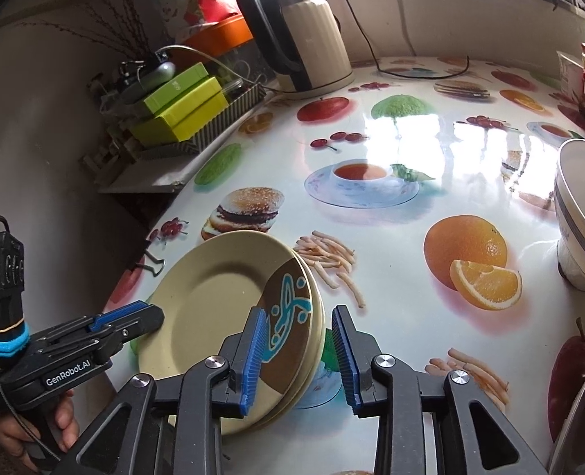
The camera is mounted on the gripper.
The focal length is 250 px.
The distance between the lens and the point at column 222, row 262 is 187 millimeters.
Taking depth into account, the point at column 409, row 380 and the point at column 129, row 121 are 901 millimeters apart.
distance from the point at column 237, row 85 to the point at column 491, row 267 is roughly 559 millimeters
The distance between the lens and the point at column 363, row 183 is 218 millimeters.
The distance from the camera to the point at column 129, row 121 is 625 millimeters.
